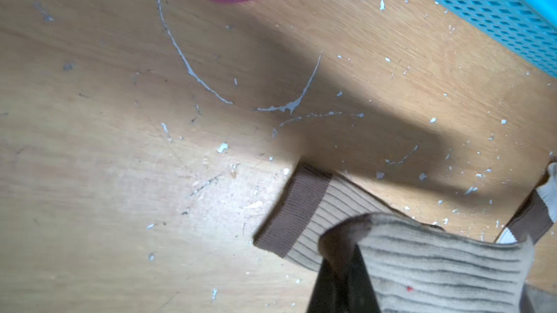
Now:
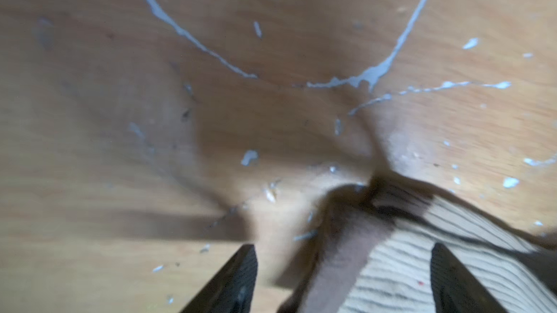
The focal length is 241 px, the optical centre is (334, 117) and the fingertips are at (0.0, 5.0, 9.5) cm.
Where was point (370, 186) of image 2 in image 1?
[294, 168]
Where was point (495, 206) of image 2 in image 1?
[374, 191]
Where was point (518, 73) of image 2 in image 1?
[367, 109]
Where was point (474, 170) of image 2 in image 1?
[356, 165]
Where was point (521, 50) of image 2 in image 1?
[366, 98]
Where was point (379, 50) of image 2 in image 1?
[294, 94]
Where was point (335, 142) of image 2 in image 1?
[272, 141]
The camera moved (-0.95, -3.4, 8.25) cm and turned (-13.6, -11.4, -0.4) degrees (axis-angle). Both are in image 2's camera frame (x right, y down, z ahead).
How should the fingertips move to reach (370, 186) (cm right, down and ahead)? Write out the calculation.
In image 1: (294, 168)
Lens distortion: small
With the camera's turn undone = (294, 168) rotated by (13.6, 11.4, 0.4) degrees = (343, 109)
Disparity in y = 109 − 186 = -77 px
Pixels from centre = 109 − 117 = -8 px
Depth = (focal length × move down − pixels from centre × move ahead) / disparity = (241 × (-3.4) − (-8) × 8.25) / (-77) = (-819.4 − (-66)) / (-77) = -753.4 / (-77) = 9.8 cm
Right of the camera ≈ 1.5 cm
Down from the camera ≈ 2.6 cm
From the fingertips = (right, down, depth) − fingertips = (1.5, 2.6, 9.8) − (0.0, 5.0, 9.5) = (1.5, -2.4, 0.3) cm
Would the fingertips close on that exact spot? no
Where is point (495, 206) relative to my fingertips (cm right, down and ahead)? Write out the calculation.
In image 1: (374, 191)
Lens distortion: small
With the camera's turn undone = (374, 191) rotated by (13.6, 11.4, 0.4) degrees = (423, 134)
Disparity in x = 423 − 495 = -72 px
Pixels from centre = 423 − 334 = 89 px
Depth = (focal length × move right − pixels from centre × move ahead) / disparity = (241 × (-0.95) − 89 × 8.25) / (-72) = (-228.95 − 734.25) / (-72) = -963.2 / (-72) = 13.4 cm
Right of the camera ≈ 8.9 cm
Down from the camera ≈ 4.6 cm
From the fingertips = (right, down, depth) − fingertips = (8.9, 4.6, 13.4) − (0.0, 5.0, 9.5) = (8.9, -0.4, 3.9) cm
Would the fingertips close on that exact spot? no
